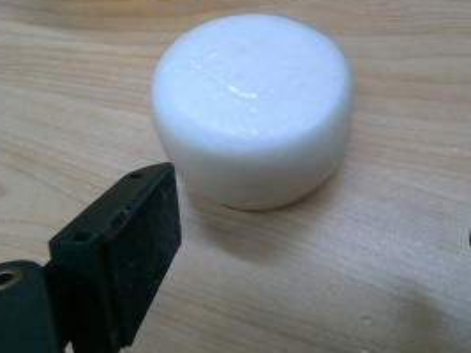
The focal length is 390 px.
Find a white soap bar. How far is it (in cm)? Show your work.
Location: (251, 87)
Edges: (154, 112), (350, 112)
Size in pixels = 350 - 154 = 196 px
Real size: about 5.8 cm
Distance from the camera = focal length * real size / size in pixels = 390 * 5.8 / 196 = 11.5 cm
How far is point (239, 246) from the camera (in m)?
0.127
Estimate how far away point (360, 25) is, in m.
0.185
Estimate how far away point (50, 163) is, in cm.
14.6
